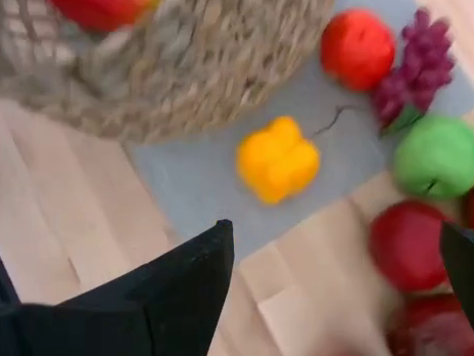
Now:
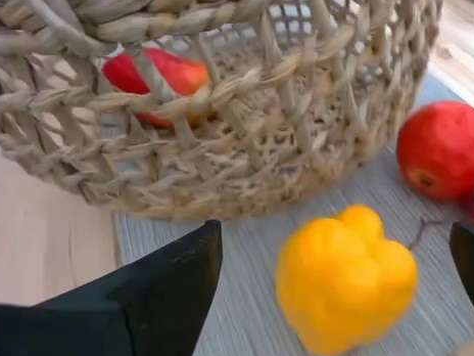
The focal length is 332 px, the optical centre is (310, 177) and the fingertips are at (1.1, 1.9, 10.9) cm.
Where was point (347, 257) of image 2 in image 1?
[274, 158]
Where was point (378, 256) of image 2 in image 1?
[293, 153]
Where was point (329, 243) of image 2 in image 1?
[262, 151]
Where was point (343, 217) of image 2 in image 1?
[271, 130]
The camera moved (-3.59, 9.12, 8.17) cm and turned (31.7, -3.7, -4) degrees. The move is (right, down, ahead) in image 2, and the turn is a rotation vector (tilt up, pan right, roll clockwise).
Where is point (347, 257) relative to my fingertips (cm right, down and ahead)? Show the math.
In image 1: (274, 158)
Lens distortion: small
Corrected for the turn = (274, 158) rotated by (-31.7, 3.7, 4) degrees = (287, 354)
Shift in y = 354 - 257 = 97 px
Pixels from centre = 354 - 177 = 177 px
Depth = (focal length · move down - pixels from centre · move ahead) / shift = (332 · 9.12 - 177 · 8.17) / 97 = (3027.84 - 1446.09) / 97 = 1581.75 / 97 = 16.3 cm
Right of the camera = (x - centre x) · depth / focal length = (347 - 310) · 16.3 / 332 = 1.8 cm
Down from the camera = (y - centre y) · depth / focal length = (257 - 177) · 16.3 / 332 = 3.9 cm
Offset = (right, down, depth) - fingertips = (1.8, 3.9, 16.3) - (1.1, 1.9, 10.9) = (0.7, 2.0, 5.4) cm
Between the fingers? no
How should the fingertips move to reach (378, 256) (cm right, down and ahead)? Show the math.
In image 1: (293, 153)
Lens distortion: small
Corrected for the turn = (293, 153) rotated by (-31.7, 3.7, 4) degrees = (309, 350)
Shift in y = 350 - 256 = 94 px
Pixels from centre = 350 - 177 = 173 px
Depth = (focal length · move down - pixels from centre · move ahead) / shift = (332 · 9.12 - 173 · 8.17) / 94 = (3027.84 - 1413.41) / 94 = 1614.43 / 94 = 17.2 cm
Right of the camera = (x - centre x) · depth / focal length = (378 - 310) · 17.2 / 332 = 3.5 cm
Down from the camera = (y - centre y) · depth / focal length = (256 - 177) · 17.2 / 332 = 4.1 cm
Offset = (right, down, depth) - fingertips = (3.5, 4.1, 17.2) - (1.1, 1.9, 10.9) = (2.4, 2.2, 6.3) cm
Between the fingers? no
